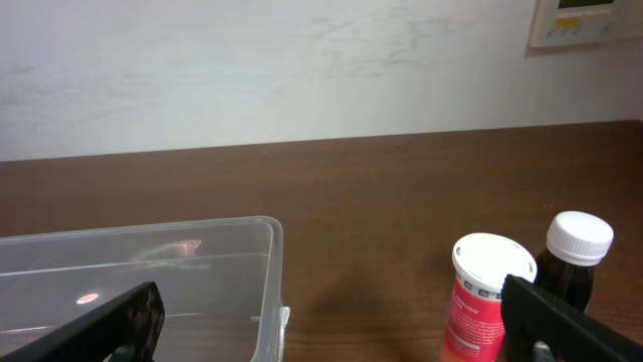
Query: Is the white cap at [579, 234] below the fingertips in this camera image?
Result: no
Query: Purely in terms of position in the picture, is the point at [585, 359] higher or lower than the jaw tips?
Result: lower
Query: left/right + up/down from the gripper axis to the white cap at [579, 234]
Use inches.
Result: right: 6.1 in, then down: 1.5 in
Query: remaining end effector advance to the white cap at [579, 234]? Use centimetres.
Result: 9.0 cm
